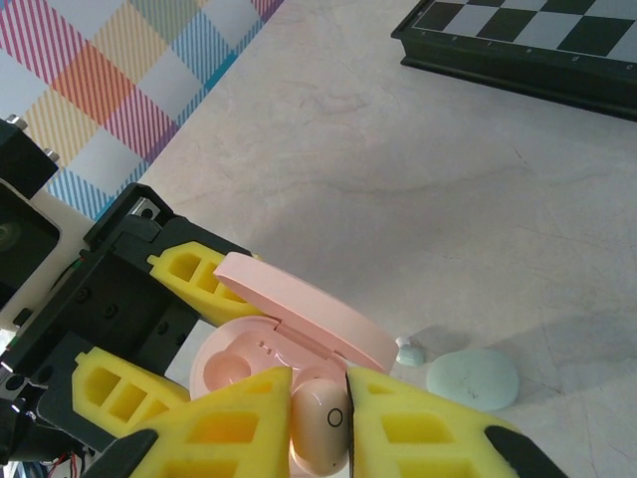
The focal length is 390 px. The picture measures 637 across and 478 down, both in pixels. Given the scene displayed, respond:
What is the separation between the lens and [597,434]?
24.0cm

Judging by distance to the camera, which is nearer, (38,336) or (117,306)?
(38,336)

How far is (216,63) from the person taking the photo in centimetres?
71.9

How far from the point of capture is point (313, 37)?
59.7 cm

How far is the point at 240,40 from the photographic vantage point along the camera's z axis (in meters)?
0.73

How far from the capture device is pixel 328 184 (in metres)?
0.44

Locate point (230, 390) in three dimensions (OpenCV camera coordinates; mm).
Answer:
(-17, 30, 77)

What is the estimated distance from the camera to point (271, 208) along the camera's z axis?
46.6cm

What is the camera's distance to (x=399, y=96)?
0.45 meters

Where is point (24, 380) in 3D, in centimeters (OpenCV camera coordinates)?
(-10.7, 5.2, 14.4)

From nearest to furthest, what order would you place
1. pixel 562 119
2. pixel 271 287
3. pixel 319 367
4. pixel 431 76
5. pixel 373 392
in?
pixel 373 392 < pixel 271 287 < pixel 319 367 < pixel 562 119 < pixel 431 76

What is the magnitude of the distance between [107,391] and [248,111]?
517 millimetres

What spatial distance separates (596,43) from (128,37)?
616 millimetres

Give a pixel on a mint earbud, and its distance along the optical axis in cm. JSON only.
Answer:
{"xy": [410, 352], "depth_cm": 30.5}

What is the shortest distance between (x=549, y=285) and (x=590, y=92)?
17.1cm

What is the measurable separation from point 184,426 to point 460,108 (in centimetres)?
41.7

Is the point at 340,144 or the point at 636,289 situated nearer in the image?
the point at 636,289

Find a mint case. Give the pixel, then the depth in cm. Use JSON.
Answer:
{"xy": [473, 378], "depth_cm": 26.2}

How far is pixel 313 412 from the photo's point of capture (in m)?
0.09
